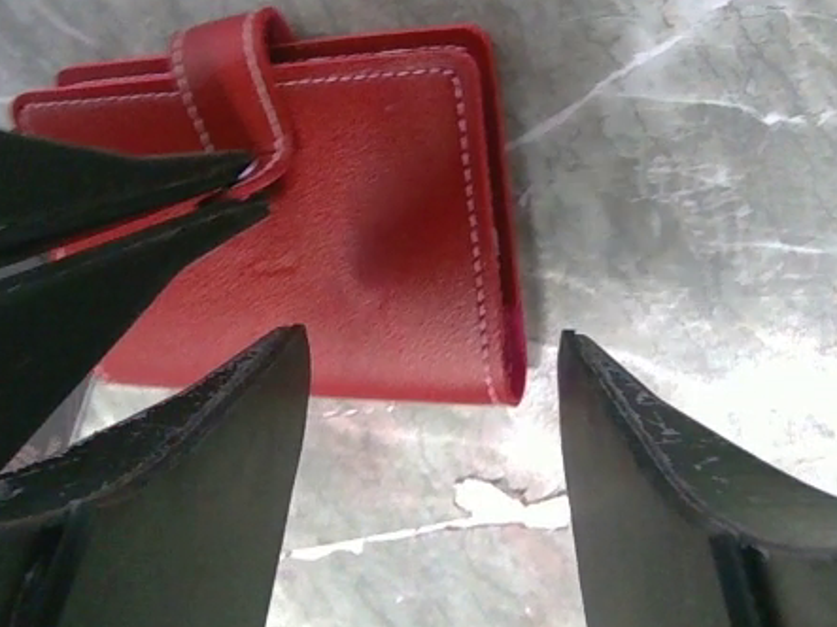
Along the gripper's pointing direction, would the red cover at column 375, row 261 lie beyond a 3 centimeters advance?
No
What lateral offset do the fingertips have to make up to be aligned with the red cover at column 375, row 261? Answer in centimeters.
From here, 1.2 centimeters to the left.
